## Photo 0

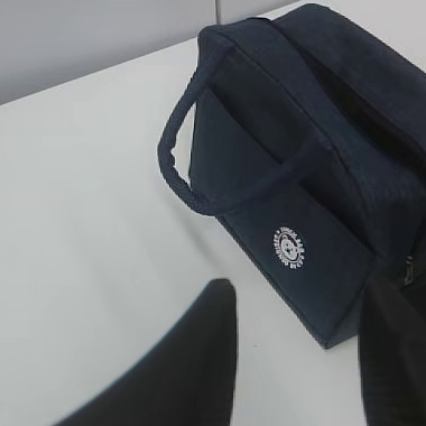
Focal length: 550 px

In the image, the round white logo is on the right.
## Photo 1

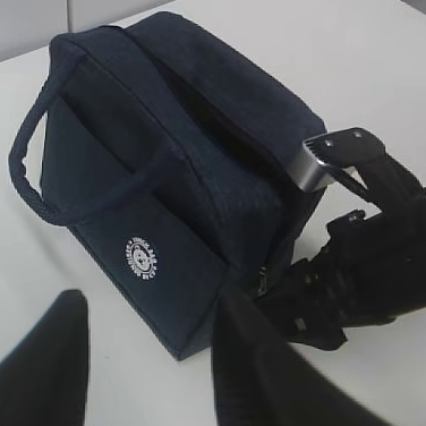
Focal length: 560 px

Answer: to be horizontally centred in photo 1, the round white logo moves right.
